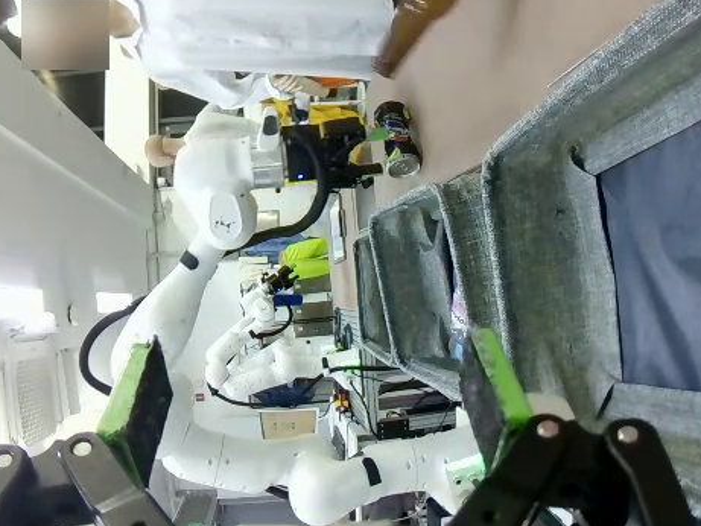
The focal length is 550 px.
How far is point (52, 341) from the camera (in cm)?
307.9
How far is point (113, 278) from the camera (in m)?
4.341
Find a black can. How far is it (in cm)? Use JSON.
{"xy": [405, 160], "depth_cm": 86.9}
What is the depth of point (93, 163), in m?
4.237
